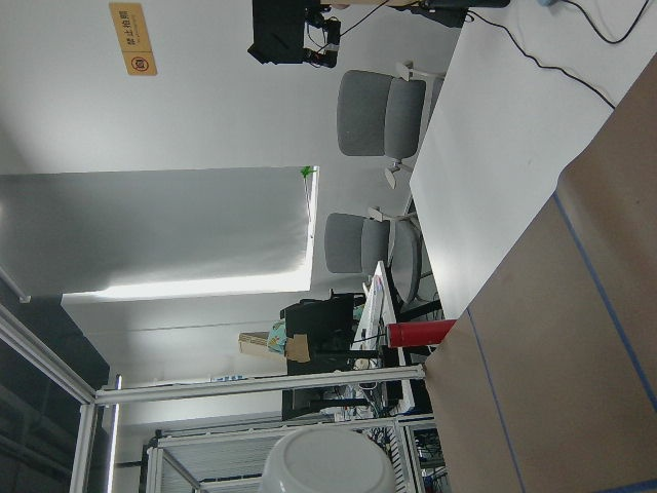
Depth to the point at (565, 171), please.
68.9cm.
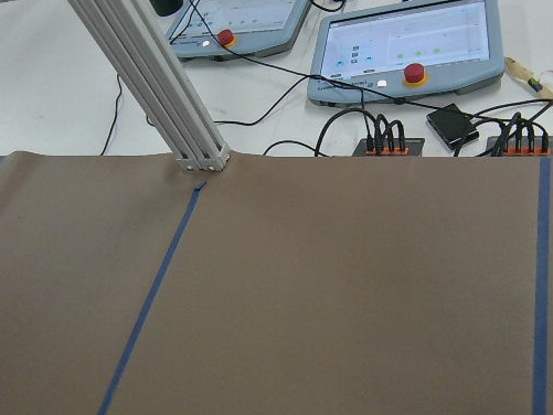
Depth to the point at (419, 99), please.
76.3cm.
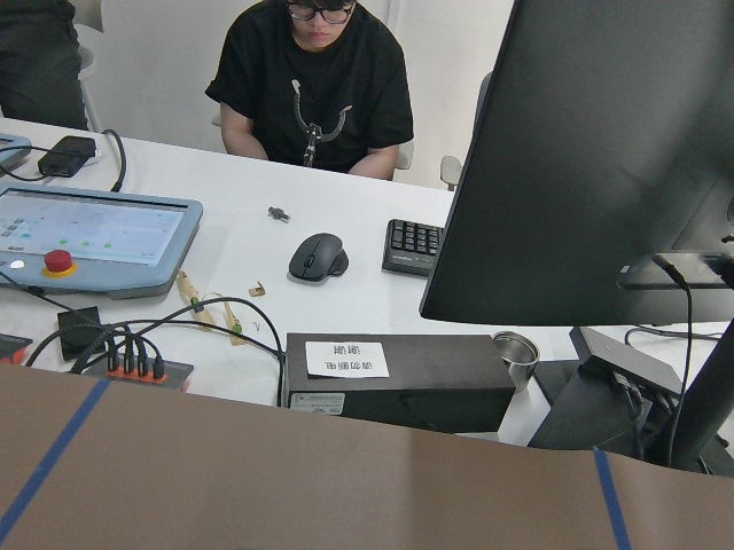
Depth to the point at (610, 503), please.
39.1cm.
